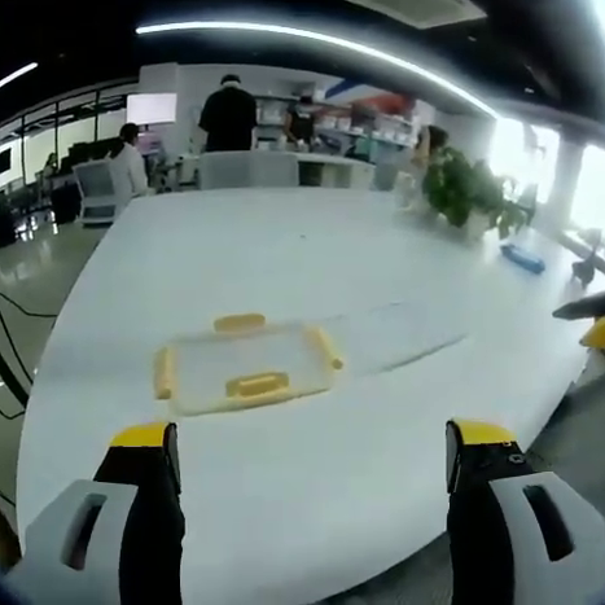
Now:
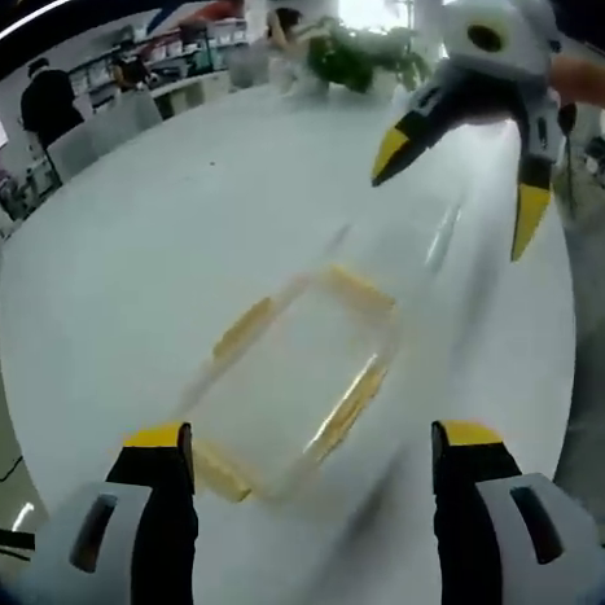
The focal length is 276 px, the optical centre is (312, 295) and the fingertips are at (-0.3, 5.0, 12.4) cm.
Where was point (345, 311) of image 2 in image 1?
[304, 353]
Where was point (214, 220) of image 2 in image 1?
[279, 269]
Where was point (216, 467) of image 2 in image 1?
[166, 380]
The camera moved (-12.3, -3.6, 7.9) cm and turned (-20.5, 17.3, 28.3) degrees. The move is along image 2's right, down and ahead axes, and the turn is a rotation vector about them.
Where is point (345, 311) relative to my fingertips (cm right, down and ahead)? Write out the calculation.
Same point in image 1: (304, 353)
Lens distortion: small
Corrected for the turn = (304, 353) rotated by (20.5, -17.3, -28.3) degrees = (226, 275)
Shift in x = 226 - 345 = -119 px
Pixels from centre = 226 - 312 = -86 px
Depth = (focal length · move right - pixels from centre · move ahead) / shift = (276 · (-12.3) - (-86) · 7.9) / (-119) = (-3394.8 - (-679.4)) / (-119) = -2715.4 / (-119) = 22.8 cm
Right of the camera = (x - centre x) · depth / focal length = (345 - 312) · 22.8 / 276 = 2.7 cm
Down from the camera = (y - centre y) · depth / focal length = (311 - 295) · 22.8 / 276 = 1.3 cm
From the fingertips = (right, down, depth) - fingertips = (2.7, 1.3, 22.8) - (-0.3, 5.0, 12.4) = (3.0, -3.7, 10.4) cm
Between the fingers? no
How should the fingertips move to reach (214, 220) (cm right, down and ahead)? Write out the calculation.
Same point in image 1: (279, 269)
Lens distortion: too large to triangulate
Depth by eye ≈ 31.8 cm
Right of the camera ≈ -12.2 cm
Down from the camera ≈ -9.3 cm
From the fingertips = (right, down, depth) - fingertips = (-12.2, -9.3, 31.8) - (-0.3, 5.0, 12.4) = (-11.9, -14.3, 19.4) cm
Between the fingers? no
